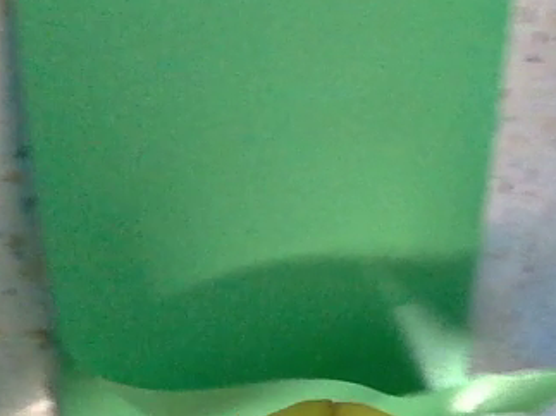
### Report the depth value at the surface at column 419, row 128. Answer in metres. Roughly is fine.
0.13

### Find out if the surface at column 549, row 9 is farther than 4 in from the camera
Yes

